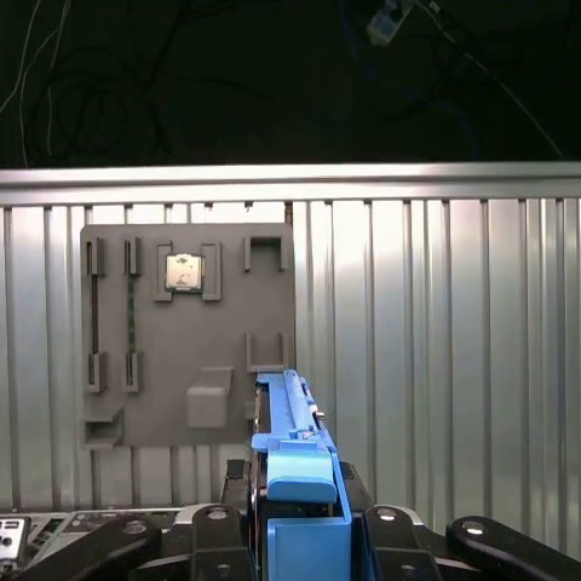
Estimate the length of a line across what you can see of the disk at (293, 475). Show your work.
Real size ≈ 2.7 cm
Opposite edges: (249, 475), (344, 475)
Apparent size = 344 - 249 = 95 px
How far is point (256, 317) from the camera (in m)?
0.469
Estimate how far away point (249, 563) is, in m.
0.091
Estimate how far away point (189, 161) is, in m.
1.302
